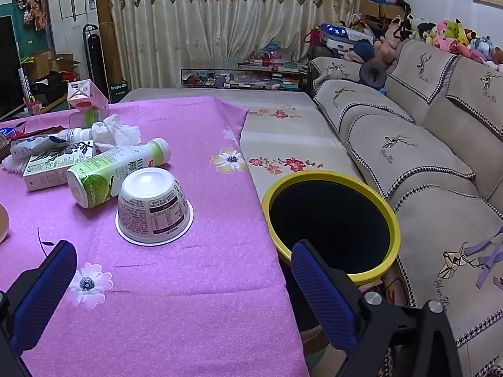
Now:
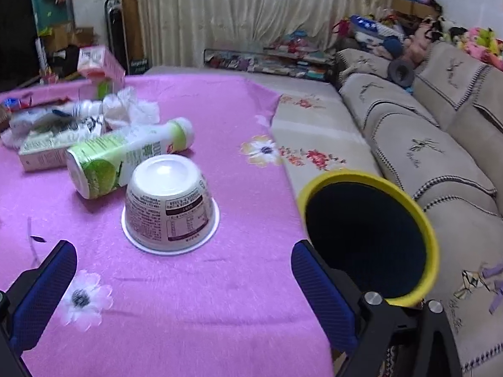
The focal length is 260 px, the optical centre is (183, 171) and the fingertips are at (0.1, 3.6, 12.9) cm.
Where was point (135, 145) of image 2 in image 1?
[122, 162]
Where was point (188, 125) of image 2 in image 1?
[165, 144]
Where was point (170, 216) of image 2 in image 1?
[153, 213]
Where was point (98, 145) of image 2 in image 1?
[93, 164]
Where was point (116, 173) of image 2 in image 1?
[108, 186]
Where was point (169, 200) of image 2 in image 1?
[151, 201]
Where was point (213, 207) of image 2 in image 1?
[187, 206]
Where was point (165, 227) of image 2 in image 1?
[150, 222]
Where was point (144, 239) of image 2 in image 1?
[134, 234]
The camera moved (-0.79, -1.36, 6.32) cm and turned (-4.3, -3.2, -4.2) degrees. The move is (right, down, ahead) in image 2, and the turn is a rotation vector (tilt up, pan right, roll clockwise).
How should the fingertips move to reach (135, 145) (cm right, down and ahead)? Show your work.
In image 1: (122, 162)
Lens distortion: small
Without the rotation = (122, 162) rotated by (4.3, 3.2, 4.2) degrees = (138, 139)
Shift in y = 139 - 145 = -6 px, too small to triangulate
Depth by eye ≈ 26.4 cm
Right of the camera = (x - centre x) · depth / focal length = (135 - 183) · 26.4 / 260 = -4.9 cm
Down from the camera = (y - centre y) · depth / focal length = (145 - 171) · 26.4 / 260 = -2.6 cm
From the fingertips = (right, down, depth) - fingertips = (-4.9, -2.6, 26.4) - (0.1, 3.6, 12.9) = (-5.0, -6.2, 13.5) cm
Between the fingers? no
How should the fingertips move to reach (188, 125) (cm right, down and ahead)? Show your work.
In image 1: (165, 144)
Lens distortion: small
Without the rotation = (165, 144) rotated by (4.3, 3.2, 4.2) degrees = (182, 123)
Shift in x = 182 - 188 = -6 px, too small to triangulate
Depth by eye ≈ 31.3 cm
Right of the camera = (x - centre x) · depth / focal length = (188 - 183) · 31.3 / 260 = 0.6 cm
Down from the camera = (y - centre y) · depth / focal length = (125 - 171) · 31.3 / 260 = -5.5 cm
From the fingertips = (right, down, depth) - fingertips = (0.6, -5.5, 31.3) - (0.1, 3.6, 12.9) = (0.5, -9.1, 18.4) cm
Between the fingers? no
